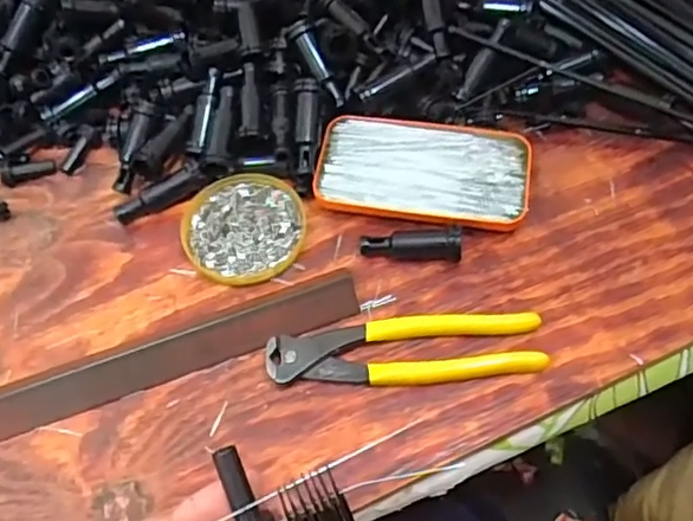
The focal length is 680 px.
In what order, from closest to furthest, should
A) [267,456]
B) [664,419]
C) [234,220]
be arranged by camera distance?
[267,456], [234,220], [664,419]

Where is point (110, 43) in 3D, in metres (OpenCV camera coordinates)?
(-0.184, -0.170, 0.528)

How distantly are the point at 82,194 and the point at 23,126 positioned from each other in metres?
0.075

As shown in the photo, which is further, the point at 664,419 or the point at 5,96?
the point at 664,419

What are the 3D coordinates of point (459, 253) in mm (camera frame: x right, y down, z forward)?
(74, -4, 440)

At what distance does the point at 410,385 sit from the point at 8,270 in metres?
0.286

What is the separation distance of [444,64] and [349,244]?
0.503ft

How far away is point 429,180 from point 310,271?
10.3 centimetres

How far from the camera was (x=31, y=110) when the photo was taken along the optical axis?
20.03 inches

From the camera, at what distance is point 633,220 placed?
459 millimetres

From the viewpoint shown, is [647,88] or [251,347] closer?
[251,347]

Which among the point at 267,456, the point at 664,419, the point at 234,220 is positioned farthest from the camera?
the point at 664,419

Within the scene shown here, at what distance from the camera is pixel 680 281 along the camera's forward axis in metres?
0.433

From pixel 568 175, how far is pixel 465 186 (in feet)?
0.262

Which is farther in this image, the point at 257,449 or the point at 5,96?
the point at 5,96

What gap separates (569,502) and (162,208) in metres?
0.875

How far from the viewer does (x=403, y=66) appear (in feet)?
1.628

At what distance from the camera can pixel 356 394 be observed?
0.407 metres

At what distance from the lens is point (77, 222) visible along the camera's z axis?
48.6 cm

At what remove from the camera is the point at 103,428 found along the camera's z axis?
406 millimetres

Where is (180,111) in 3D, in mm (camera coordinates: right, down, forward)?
(-125, -111, 507)

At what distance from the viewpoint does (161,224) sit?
18.96 inches

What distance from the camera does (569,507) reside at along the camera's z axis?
107.3 cm
